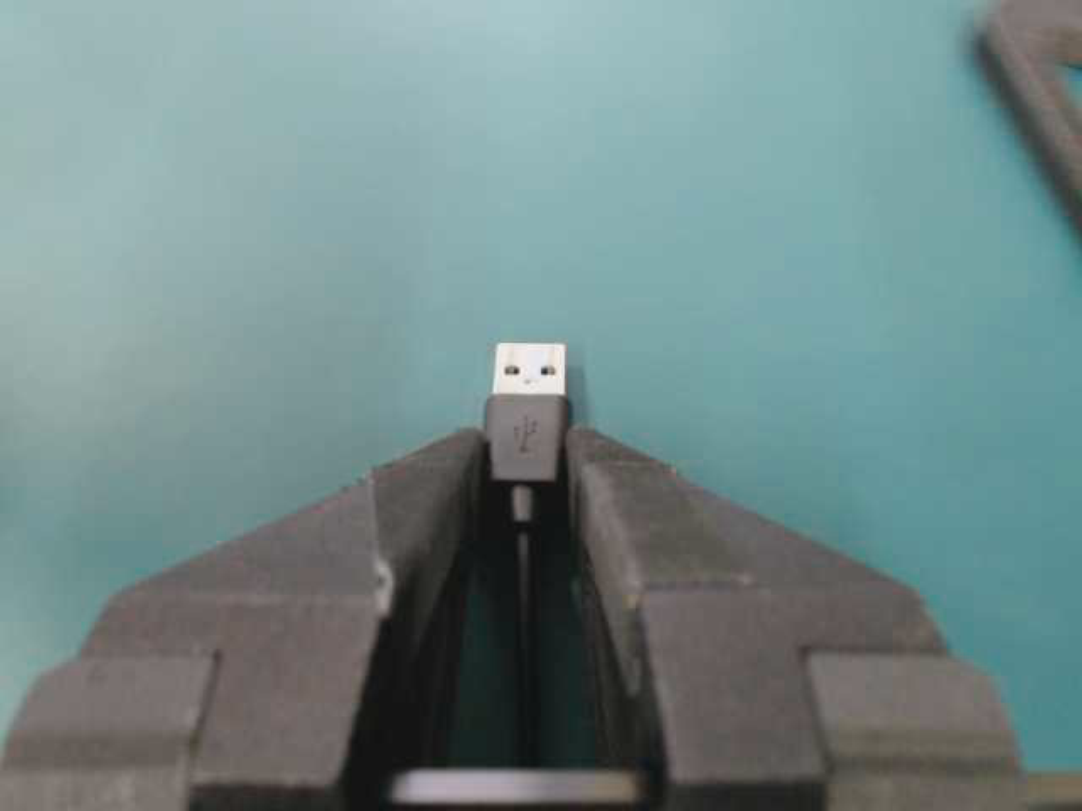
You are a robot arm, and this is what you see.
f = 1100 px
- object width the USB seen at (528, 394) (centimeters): 1.2
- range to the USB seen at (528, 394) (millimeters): 172
